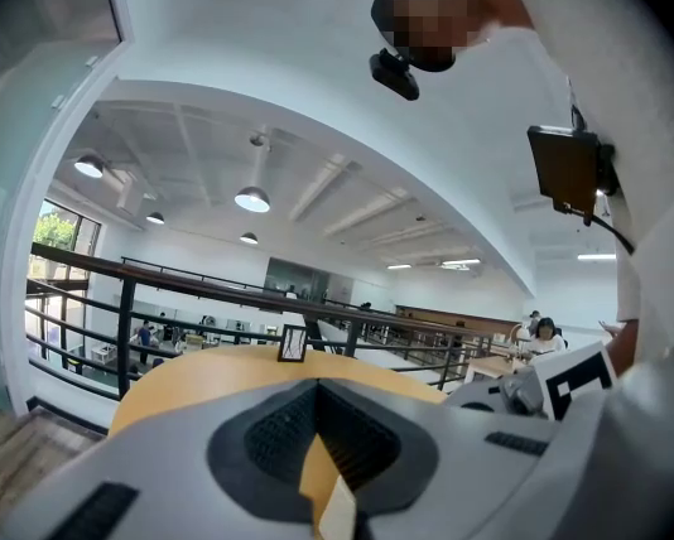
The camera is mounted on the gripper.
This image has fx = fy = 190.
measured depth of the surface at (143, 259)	12.4 feet
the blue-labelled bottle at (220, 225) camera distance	not in this picture
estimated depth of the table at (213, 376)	1.3 feet
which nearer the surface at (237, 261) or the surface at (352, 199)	the surface at (352, 199)
